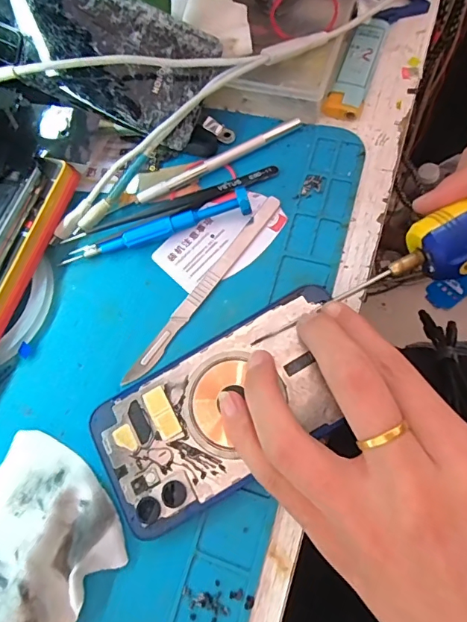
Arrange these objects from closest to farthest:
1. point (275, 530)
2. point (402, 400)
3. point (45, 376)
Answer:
1. point (402, 400)
2. point (275, 530)
3. point (45, 376)

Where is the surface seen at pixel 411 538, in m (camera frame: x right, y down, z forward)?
(0.066, 0.084, 0.175)

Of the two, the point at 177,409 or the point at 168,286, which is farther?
the point at 168,286

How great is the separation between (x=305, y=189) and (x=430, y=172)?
804 mm

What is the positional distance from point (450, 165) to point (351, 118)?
79.9 cm

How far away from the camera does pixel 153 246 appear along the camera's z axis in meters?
0.27

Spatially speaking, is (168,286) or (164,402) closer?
(164,402)

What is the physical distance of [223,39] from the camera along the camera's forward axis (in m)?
0.27

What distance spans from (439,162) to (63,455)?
0.97m

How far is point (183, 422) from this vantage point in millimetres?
231

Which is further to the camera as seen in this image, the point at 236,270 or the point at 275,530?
the point at 236,270

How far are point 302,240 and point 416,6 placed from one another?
193mm

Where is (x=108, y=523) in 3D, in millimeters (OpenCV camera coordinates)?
(-60, 101, 222)

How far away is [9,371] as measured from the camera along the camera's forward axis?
10.20 inches

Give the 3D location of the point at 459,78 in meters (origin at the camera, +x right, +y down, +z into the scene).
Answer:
(0.418, -0.431, 0.820)

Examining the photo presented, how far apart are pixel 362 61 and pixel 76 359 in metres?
0.26

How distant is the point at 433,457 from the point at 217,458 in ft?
0.32

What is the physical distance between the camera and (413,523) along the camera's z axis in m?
0.17

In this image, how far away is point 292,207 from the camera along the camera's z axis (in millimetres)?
267

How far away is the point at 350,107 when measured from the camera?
27.4cm

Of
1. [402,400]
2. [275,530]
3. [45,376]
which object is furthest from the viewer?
[45,376]

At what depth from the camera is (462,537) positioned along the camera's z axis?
0.17 meters

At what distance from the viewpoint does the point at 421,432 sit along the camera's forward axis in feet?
0.60
